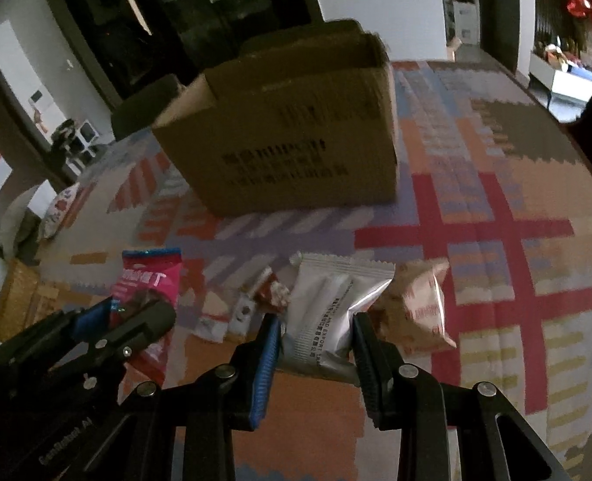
- I'd like the distance from the camera to the beige fortune biscuit bag at x=425, y=310.
- approximately 17.2 centimeters
- I'd like the distance from the camera to the round table at x=508, y=218.
- approximately 21.9 centimeters
- I'd like the distance from the camera to the spot at x=256, y=343.
- approximately 9.5 centimeters
- I'd like the distance from the camera to the silver foil packet at x=334, y=297.
- approximately 11.8 centimeters
